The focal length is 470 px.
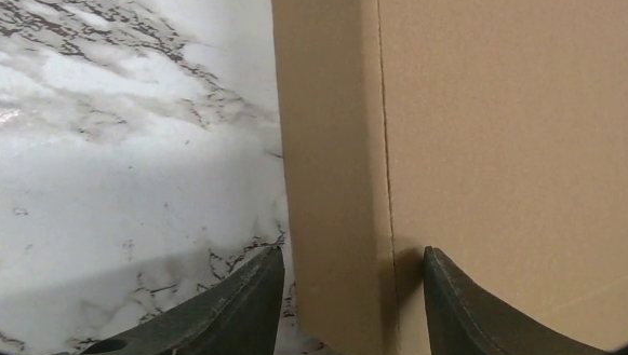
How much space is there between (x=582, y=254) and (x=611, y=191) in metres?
0.037

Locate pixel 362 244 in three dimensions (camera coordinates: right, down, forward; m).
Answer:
(0.016, 0.021, 0.148)

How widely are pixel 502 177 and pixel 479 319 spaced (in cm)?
9.6

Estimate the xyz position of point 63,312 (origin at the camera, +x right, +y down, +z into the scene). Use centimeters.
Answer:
(-7.7, 4.2, 15.4)

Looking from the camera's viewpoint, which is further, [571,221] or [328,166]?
[571,221]

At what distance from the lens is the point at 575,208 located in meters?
0.191

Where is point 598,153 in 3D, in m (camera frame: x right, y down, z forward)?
(0.130, -0.011, 0.199)

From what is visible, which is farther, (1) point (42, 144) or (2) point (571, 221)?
(2) point (571, 221)

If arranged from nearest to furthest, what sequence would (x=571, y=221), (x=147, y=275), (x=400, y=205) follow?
(x=400, y=205)
(x=147, y=275)
(x=571, y=221)

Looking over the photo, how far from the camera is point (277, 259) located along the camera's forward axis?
14.5 cm

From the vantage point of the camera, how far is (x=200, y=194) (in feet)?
0.571

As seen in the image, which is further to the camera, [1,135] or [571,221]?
[571,221]

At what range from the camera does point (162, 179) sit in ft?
0.551

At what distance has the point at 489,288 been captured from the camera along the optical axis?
0.543 ft

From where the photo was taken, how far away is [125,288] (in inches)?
6.39

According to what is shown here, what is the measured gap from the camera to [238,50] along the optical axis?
7.10 inches

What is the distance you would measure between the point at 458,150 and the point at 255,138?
0.252 ft

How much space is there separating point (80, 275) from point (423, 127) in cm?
11.9

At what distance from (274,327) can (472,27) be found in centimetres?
11.9

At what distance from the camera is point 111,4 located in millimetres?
160

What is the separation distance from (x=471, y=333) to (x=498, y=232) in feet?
0.323

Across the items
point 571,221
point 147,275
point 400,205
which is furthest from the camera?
point 571,221

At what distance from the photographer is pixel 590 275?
0.199 metres
